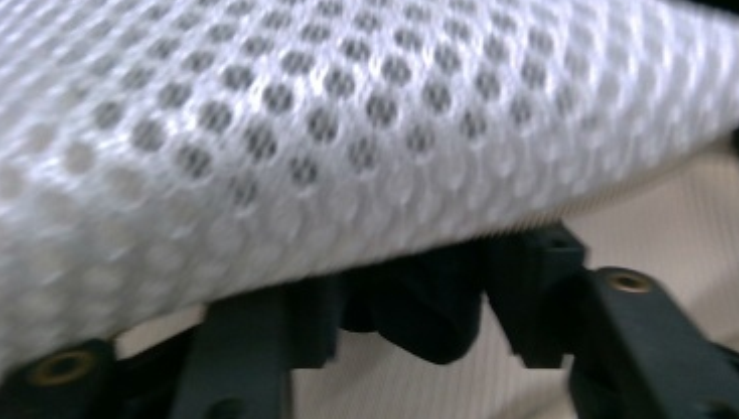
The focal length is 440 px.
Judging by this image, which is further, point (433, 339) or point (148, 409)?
point (433, 339)

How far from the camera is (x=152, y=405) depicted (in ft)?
0.200

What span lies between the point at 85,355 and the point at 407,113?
0.197 feet

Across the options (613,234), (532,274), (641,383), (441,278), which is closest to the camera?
(641,383)

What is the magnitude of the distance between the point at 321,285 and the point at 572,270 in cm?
4.5

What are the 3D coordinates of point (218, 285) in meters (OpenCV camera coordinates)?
(-0.025, 0.012, 0.072)

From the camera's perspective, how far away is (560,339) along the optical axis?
0.081 m

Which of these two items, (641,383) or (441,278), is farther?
(441,278)

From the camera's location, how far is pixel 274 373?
54mm

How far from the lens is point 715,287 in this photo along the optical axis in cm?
18.0

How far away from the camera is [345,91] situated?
0.072 m

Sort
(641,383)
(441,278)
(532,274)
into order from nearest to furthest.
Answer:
(641,383) → (532,274) → (441,278)

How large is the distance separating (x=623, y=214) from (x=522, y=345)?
145 millimetres

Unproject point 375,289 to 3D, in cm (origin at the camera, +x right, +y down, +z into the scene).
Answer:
(0.2, 2.2, 11.8)

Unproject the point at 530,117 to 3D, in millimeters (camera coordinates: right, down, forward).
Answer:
(28, -16, 74)

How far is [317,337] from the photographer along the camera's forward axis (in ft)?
0.255

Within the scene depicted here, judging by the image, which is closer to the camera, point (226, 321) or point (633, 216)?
point (226, 321)

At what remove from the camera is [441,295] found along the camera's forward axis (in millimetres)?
106

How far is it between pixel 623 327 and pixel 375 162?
0.044 metres

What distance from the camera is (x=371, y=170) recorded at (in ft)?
0.239

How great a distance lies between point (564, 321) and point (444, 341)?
4.1 cm

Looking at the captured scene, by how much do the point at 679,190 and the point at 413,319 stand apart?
17.9 centimetres

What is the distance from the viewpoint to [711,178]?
0.736 ft
